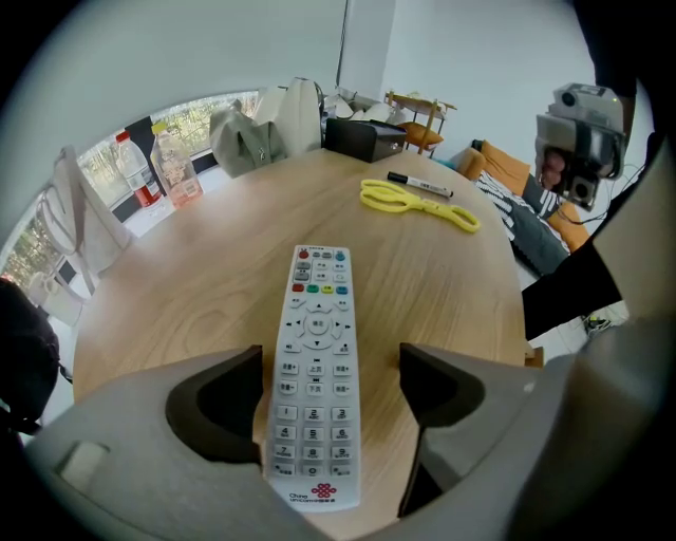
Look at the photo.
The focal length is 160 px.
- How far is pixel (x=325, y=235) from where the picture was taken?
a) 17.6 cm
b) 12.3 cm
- a
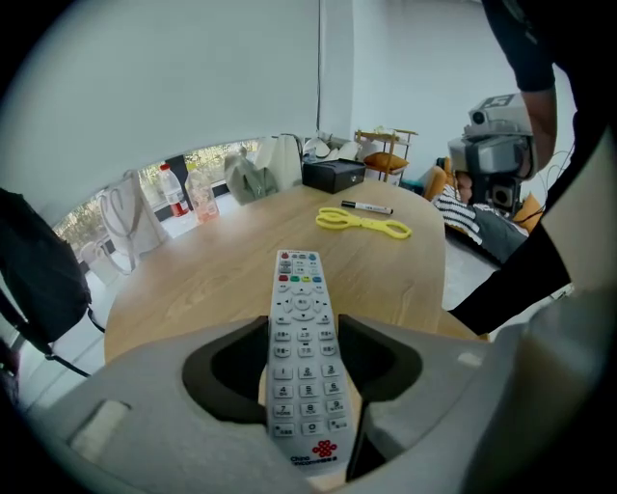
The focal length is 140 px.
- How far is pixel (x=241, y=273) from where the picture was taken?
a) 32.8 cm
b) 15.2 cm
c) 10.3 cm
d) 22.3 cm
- d
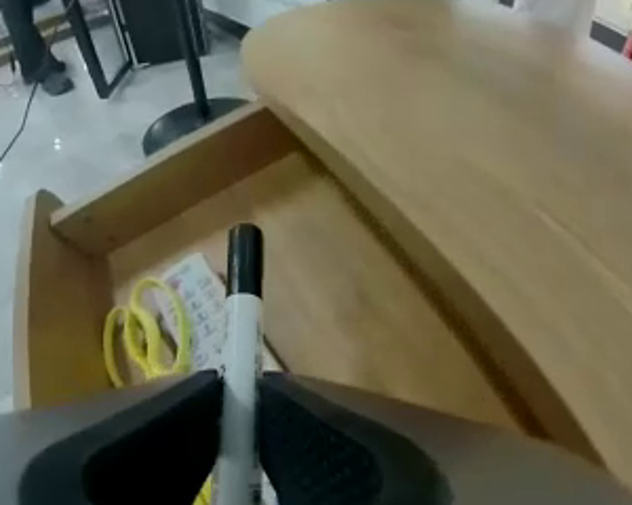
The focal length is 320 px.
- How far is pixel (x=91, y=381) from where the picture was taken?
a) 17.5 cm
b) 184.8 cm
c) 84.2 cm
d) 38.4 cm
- a
